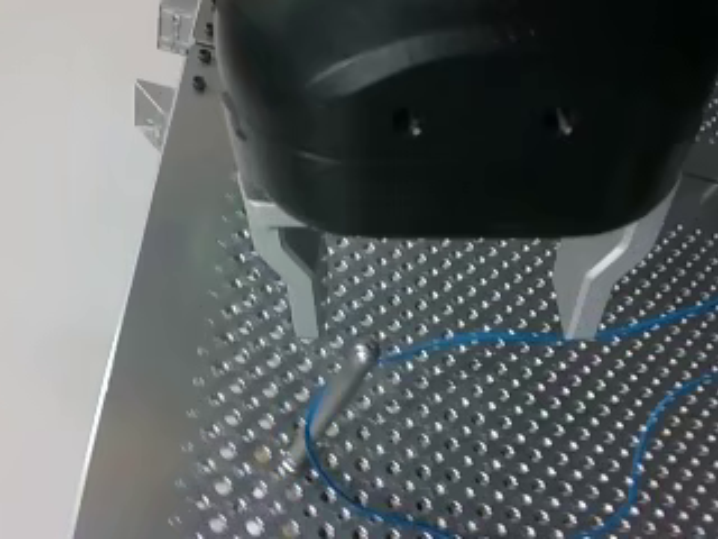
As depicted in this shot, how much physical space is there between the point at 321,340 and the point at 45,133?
0.810 feet

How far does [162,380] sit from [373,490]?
0.142 metres

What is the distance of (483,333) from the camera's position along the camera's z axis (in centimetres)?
48.8

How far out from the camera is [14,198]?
462 millimetres

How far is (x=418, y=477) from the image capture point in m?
0.421

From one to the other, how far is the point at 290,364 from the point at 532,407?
0.172 m

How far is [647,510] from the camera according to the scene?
0.452 m

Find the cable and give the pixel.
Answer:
(539, 337)

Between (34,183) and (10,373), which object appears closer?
(10,373)

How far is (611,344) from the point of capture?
517 mm

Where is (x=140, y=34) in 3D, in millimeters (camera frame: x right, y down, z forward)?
(-180, -193, 582)

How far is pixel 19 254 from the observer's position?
17.27 inches

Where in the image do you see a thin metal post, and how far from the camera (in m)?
[330, 403], 0.318 m

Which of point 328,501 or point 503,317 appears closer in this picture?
point 328,501

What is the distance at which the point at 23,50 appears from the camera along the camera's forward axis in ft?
1.759

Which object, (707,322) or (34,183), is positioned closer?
(34,183)

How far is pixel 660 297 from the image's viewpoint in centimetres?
55.9

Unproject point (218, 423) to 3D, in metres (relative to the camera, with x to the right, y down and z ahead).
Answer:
(-0.083, 0.091, 0.405)

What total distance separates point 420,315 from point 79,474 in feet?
0.773
